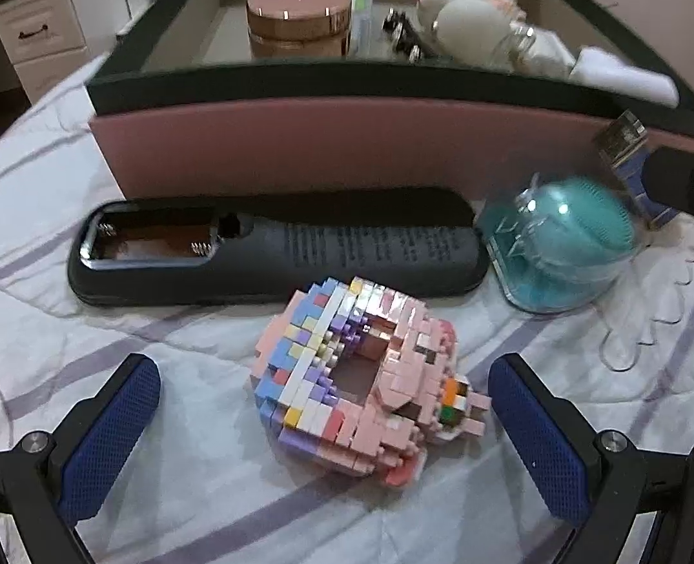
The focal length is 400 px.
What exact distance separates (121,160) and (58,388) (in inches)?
3.33

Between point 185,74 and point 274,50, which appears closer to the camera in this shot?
point 185,74

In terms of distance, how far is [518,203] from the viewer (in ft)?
0.42

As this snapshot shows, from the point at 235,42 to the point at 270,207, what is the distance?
6.05 inches

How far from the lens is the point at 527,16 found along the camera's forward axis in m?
0.27

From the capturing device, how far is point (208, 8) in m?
0.21

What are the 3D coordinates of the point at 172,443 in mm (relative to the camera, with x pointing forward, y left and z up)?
(101, 49, -48)

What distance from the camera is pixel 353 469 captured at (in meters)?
0.09

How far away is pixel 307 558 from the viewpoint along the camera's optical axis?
0.288 ft

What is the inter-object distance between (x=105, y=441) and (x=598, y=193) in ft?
0.57

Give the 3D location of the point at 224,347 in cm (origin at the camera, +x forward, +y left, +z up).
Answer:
(11.8, 3.8, -2.1)

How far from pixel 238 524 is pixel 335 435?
40 millimetres

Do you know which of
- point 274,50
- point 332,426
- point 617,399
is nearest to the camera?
point 332,426

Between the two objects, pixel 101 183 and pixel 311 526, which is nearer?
pixel 311 526

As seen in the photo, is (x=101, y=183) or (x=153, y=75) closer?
(x=153, y=75)

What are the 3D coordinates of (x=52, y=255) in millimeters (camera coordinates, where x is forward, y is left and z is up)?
(128, 118, 8)

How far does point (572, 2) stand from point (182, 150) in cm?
30.1

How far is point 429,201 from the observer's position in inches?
5.61

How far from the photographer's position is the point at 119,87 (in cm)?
10.1

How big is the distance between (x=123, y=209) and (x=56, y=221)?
44 millimetres

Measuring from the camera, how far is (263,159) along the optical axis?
0.13 m

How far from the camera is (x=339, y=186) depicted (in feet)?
0.47

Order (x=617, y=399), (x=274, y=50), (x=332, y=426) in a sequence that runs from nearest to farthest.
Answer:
(x=332, y=426)
(x=617, y=399)
(x=274, y=50)
